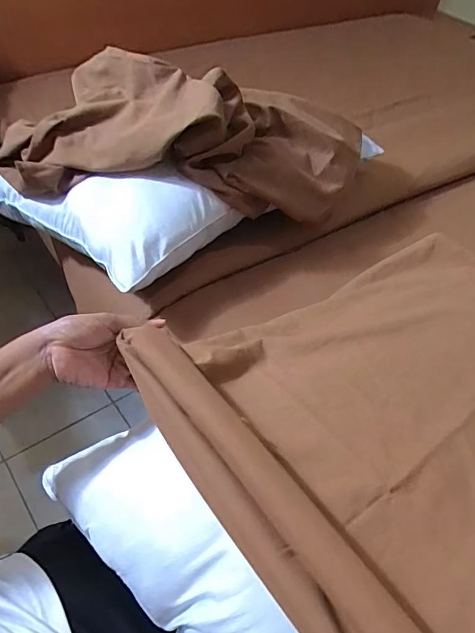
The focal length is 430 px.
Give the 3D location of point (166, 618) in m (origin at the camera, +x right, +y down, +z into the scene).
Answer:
(-0.064, 0.272, 0.364)

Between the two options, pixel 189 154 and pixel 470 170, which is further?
pixel 470 170

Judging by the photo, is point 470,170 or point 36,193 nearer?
point 36,193

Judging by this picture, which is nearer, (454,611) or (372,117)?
(454,611)

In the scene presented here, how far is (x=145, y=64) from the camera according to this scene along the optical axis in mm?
687

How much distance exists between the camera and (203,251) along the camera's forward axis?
0.747m

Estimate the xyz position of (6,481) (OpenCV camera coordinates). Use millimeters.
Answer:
(-564, 405, 1024)

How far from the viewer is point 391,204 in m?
0.961

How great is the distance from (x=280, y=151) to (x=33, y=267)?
3.638 feet

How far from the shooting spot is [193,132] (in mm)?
620

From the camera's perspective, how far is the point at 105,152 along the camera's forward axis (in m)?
0.665

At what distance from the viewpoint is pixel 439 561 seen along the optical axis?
29.8 centimetres

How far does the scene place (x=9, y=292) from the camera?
1.614m

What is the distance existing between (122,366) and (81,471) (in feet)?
0.394

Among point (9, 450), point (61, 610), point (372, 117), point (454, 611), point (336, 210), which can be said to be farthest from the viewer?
point (372, 117)

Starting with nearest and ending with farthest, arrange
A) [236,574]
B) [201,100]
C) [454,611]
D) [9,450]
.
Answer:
[454,611]
[236,574]
[201,100]
[9,450]

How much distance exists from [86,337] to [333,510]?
0.266 meters

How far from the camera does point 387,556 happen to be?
0.302 metres

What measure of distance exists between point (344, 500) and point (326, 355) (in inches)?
5.95

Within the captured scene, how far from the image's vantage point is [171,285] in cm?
70.6

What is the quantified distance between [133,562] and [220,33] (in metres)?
1.602

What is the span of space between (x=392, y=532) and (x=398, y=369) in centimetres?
15.7

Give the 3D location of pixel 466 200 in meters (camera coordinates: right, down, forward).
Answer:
(0.534, -0.266, 1.032)
